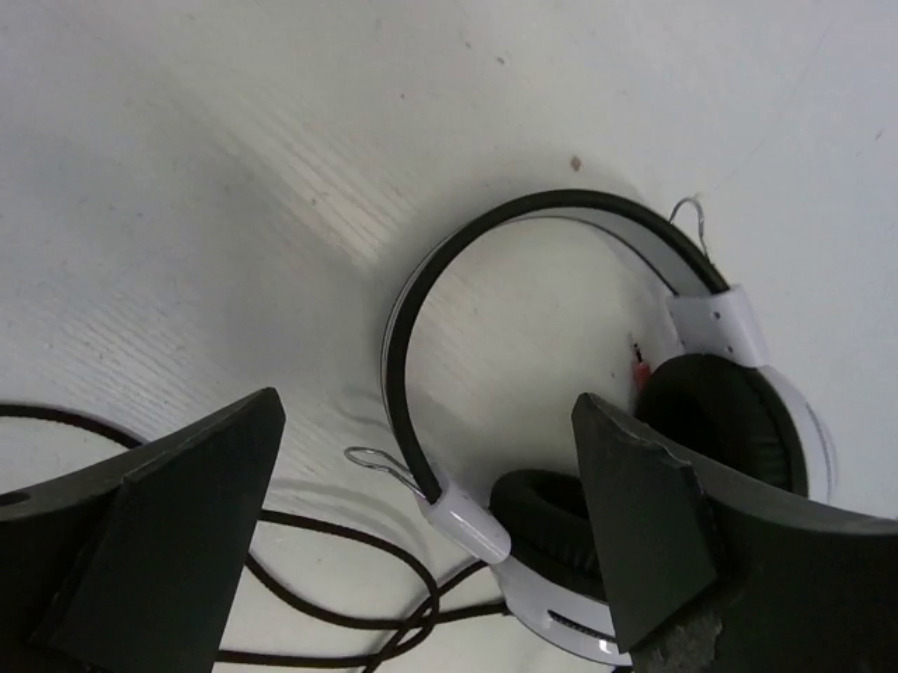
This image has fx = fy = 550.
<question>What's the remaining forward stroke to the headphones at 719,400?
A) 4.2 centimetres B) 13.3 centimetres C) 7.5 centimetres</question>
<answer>A)</answer>
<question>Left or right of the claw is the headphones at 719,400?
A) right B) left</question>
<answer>A)</answer>
